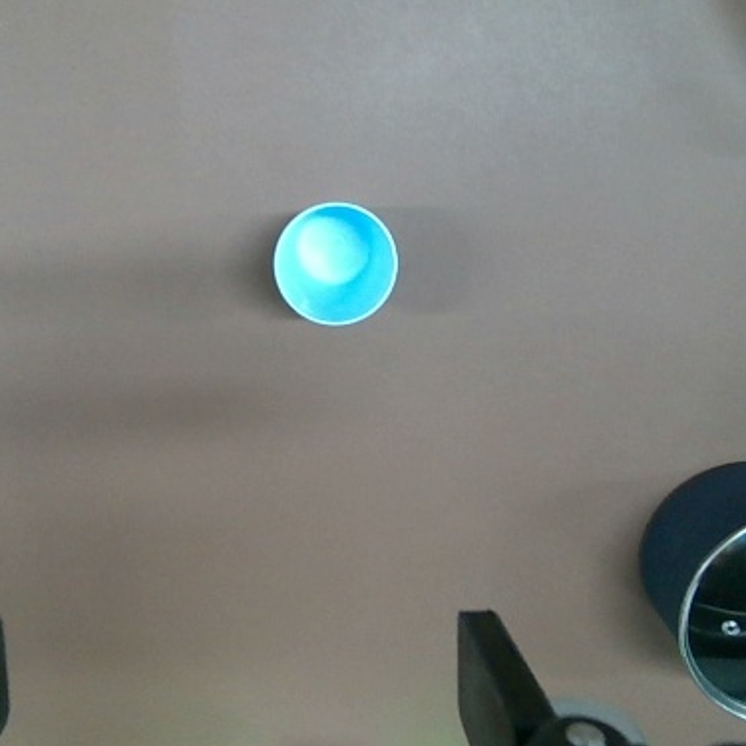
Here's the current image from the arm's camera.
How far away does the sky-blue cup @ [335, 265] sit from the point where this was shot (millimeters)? 540 millimeters or so.
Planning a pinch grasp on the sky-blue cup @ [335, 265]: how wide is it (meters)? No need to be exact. 0.08 meters
